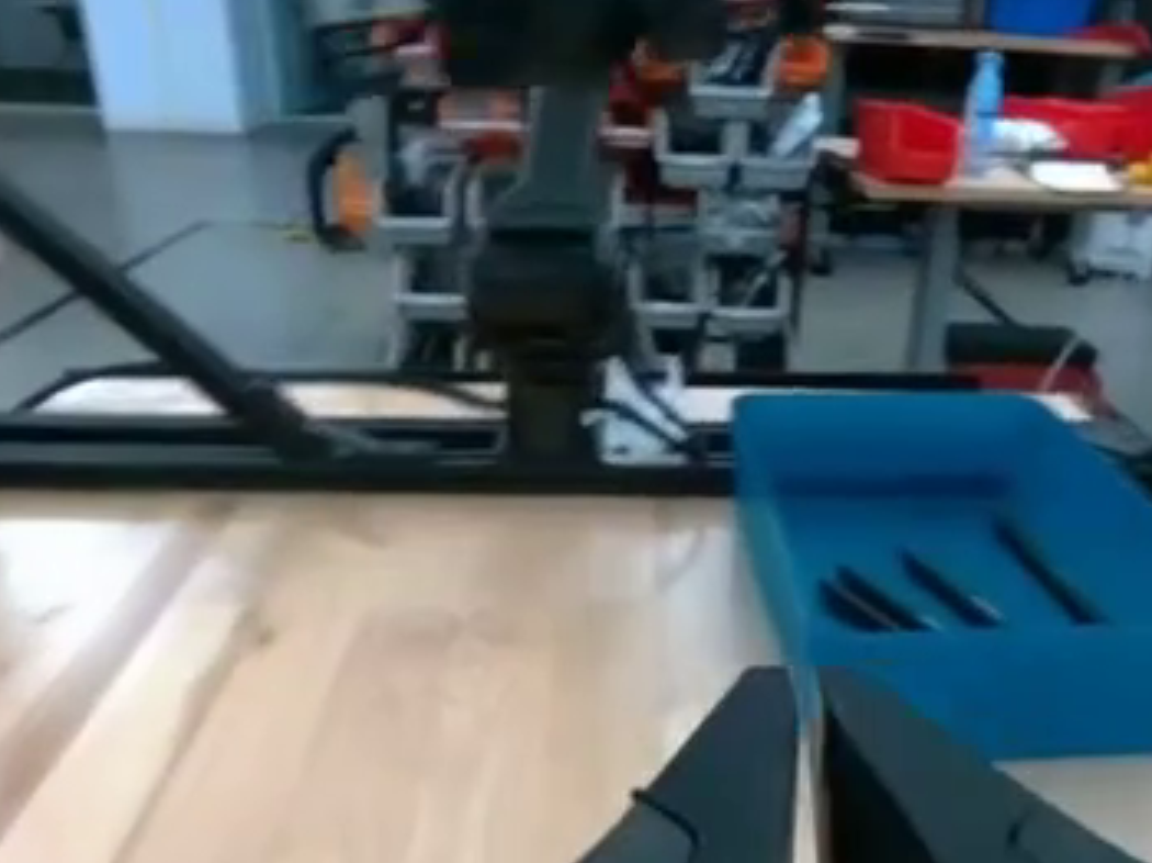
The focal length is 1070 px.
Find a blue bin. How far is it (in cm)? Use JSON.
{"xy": [1035, 8], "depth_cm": 357.4}
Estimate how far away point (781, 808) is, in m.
0.074
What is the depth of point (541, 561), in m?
0.551
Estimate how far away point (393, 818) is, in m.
0.384
